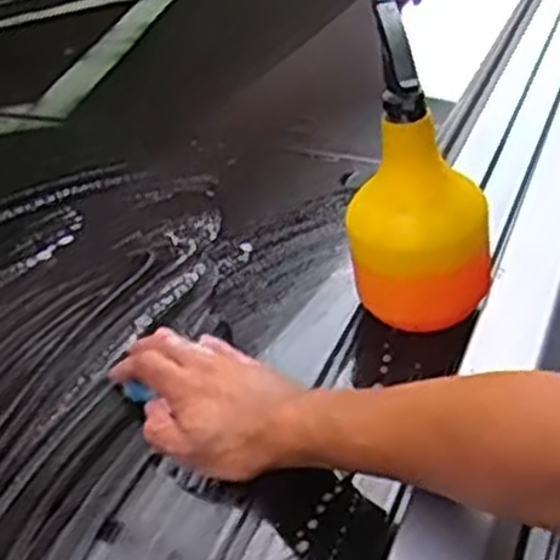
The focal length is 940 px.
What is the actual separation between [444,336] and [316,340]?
0.332 feet

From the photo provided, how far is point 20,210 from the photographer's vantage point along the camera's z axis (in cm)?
93.4

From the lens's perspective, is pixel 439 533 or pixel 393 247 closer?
pixel 439 533

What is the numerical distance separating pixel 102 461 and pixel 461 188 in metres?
0.318

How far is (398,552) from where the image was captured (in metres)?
0.504

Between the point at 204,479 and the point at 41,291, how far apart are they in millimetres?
265

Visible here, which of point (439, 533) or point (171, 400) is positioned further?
point (171, 400)

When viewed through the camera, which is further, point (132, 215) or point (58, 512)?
point (132, 215)

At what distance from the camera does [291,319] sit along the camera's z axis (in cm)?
75.8

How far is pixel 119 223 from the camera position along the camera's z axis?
894 millimetres

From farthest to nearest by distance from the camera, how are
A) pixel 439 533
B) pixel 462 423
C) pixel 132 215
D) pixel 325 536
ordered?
pixel 132 215 > pixel 325 536 > pixel 439 533 > pixel 462 423

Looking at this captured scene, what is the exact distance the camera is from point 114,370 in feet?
2.311

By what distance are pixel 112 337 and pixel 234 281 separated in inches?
4.43

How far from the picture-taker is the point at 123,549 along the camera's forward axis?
595 mm

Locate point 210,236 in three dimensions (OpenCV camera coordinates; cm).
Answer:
(-6.2, -3.8, 85.3)

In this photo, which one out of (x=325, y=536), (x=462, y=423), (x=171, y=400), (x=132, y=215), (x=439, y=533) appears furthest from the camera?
(x=132, y=215)

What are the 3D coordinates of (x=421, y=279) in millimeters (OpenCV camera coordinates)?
(103, 0, 681)

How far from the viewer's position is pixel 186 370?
0.658m

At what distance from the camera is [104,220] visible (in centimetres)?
90.1

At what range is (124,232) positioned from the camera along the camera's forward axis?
2.887 feet

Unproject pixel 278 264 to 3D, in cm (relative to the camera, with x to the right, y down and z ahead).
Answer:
(-0.1, -1.3, 81.5)

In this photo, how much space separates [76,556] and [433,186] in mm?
344

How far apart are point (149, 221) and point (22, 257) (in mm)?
118
